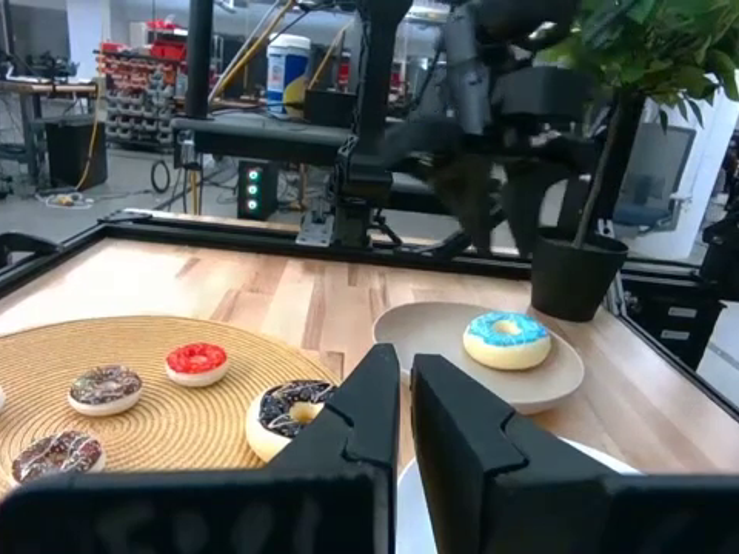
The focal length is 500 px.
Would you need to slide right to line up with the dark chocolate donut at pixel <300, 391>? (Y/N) N.
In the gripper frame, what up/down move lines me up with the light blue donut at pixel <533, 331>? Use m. 0.162 down
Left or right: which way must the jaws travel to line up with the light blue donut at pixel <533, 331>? right
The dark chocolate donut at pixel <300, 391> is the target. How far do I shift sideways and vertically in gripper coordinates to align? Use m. 0.058 to the left and 0.147 down
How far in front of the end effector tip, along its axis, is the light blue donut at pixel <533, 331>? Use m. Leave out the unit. 0.356
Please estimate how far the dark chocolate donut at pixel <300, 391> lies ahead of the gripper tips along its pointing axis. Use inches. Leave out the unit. 8.7
